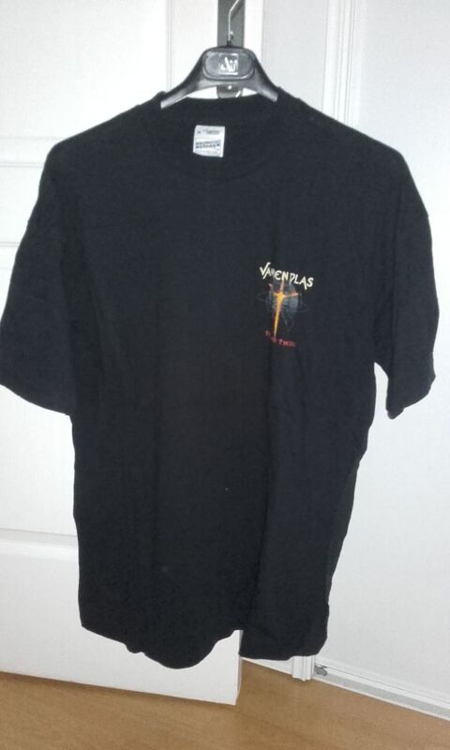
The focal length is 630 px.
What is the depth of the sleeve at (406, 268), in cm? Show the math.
Opposite edges: (406, 165), (390, 418)
Physical size ≈ 32.6 cm
Apparent size = sqrt((406 - 390)^2 + (418 - 165)^2) = 254 px
Depth = focal length * physical size / apparent size = 630 * 32.6 / 254 = 80.9 cm
